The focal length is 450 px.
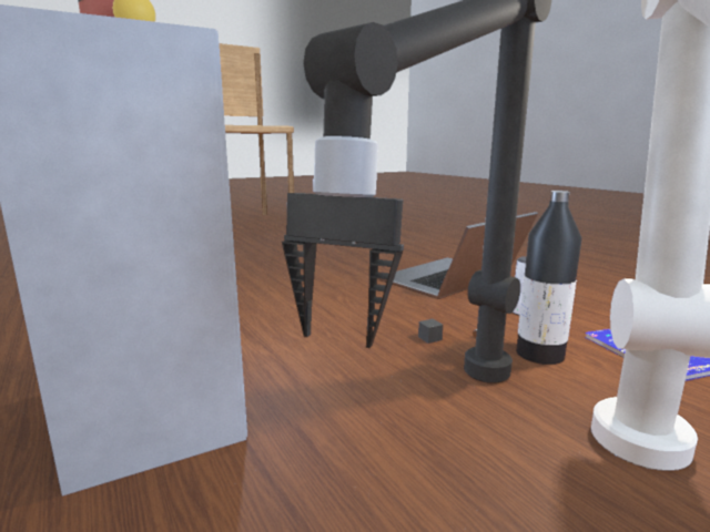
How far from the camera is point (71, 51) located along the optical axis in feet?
1.39

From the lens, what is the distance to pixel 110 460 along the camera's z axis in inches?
21.00

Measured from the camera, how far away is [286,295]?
118.9 centimetres

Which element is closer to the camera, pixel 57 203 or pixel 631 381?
pixel 57 203

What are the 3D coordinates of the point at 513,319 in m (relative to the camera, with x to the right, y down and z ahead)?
(0.363, 0.124, 1.029)

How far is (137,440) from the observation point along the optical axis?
1.781ft

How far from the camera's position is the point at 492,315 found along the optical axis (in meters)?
0.74

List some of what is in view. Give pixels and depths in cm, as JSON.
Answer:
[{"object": "bottle", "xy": [549, 284], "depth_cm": 78.3}, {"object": "block", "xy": [430, 330], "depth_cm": 90.1}]

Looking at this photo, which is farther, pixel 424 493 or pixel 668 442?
pixel 668 442

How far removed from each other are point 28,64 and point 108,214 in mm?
149

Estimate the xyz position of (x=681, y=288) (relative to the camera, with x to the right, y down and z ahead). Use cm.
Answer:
(38.4, 2.7, 52.6)

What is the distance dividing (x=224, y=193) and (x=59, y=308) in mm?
211

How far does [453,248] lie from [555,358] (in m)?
0.92

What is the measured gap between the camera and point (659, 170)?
538 mm

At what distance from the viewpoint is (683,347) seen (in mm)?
529

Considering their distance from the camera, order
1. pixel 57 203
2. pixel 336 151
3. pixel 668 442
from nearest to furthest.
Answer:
pixel 336 151, pixel 57 203, pixel 668 442

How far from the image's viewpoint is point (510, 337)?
3.072 feet

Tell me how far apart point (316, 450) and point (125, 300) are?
30.5cm
